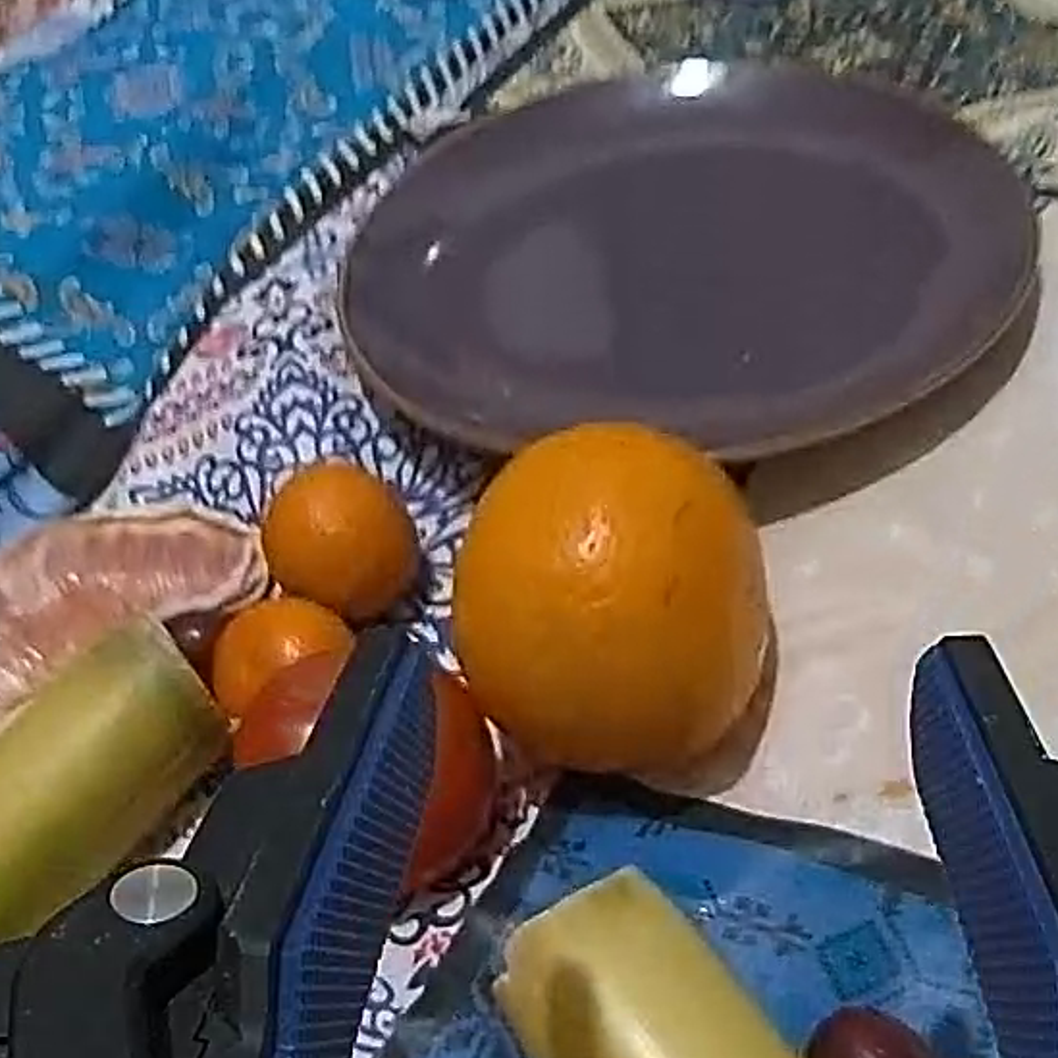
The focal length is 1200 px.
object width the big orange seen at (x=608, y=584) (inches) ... 2
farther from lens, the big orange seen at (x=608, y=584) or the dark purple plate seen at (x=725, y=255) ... dark purple plate
